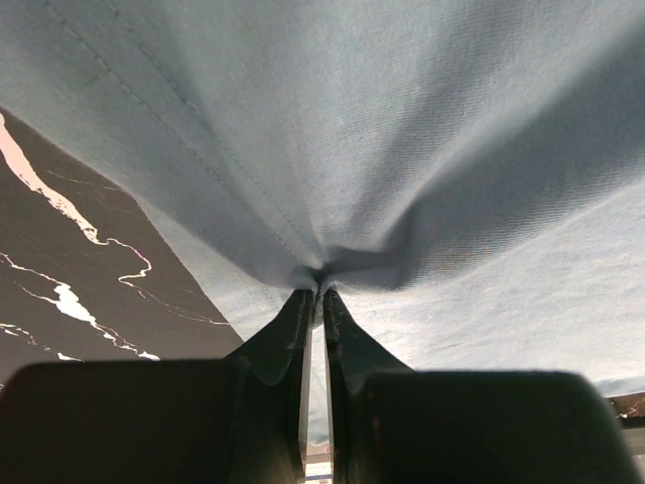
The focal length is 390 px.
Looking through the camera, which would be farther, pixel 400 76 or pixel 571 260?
pixel 571 260

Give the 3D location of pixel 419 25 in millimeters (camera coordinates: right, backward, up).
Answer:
(21, -85, 48)

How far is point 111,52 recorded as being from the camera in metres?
0.086

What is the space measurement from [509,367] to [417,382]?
236mm

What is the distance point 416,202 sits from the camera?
12.7cm

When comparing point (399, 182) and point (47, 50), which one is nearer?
point (47, 50)

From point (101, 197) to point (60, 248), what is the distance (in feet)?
0.106

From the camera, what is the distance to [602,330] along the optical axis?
0.673 ft

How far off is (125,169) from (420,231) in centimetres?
9.4

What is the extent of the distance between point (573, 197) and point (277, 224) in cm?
9.4

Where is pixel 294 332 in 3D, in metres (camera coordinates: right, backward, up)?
(-0.007, -0.097, -0.021)

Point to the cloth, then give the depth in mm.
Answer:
(383, 151), 110 mm

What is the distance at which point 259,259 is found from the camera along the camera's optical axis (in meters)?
0.143

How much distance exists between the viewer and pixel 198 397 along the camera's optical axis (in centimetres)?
3.2

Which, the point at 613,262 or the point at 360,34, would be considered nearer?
the point at 360,34

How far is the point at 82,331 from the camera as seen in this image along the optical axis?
0.177m

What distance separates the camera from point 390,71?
93mm

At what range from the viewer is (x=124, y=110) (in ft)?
0.317
